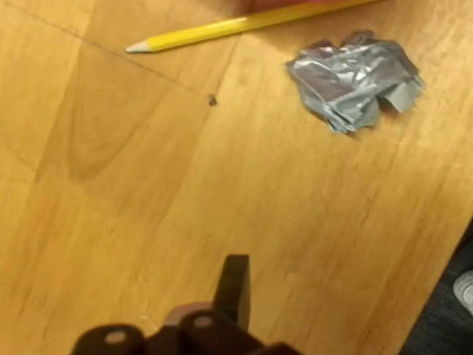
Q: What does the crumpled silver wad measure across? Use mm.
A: 53 mm
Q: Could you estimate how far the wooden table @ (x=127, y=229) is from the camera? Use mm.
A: 272 mm
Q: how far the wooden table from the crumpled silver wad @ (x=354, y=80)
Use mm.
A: 147 mm
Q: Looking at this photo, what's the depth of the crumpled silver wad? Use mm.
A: 224 mm
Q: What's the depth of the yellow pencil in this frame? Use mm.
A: 245 mm
